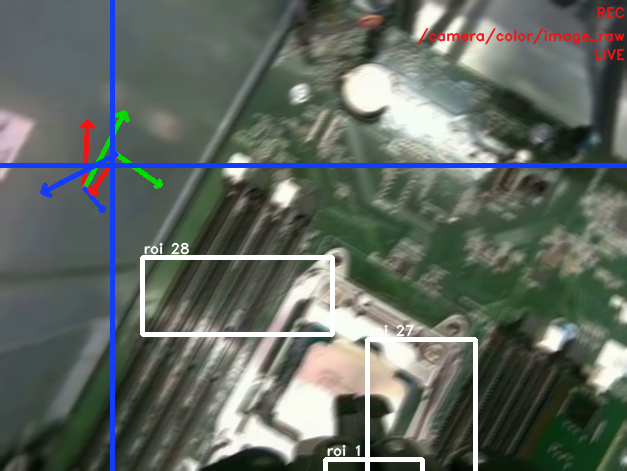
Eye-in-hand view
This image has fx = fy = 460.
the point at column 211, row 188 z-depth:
19 cm
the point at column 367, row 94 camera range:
18 cm
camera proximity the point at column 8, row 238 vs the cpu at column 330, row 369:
the point at column 8, row 238
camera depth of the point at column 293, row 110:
19 cm
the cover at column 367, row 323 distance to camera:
18 cm
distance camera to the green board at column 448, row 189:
19 cm
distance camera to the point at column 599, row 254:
18 cm
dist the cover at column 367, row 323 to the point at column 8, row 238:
12 cm
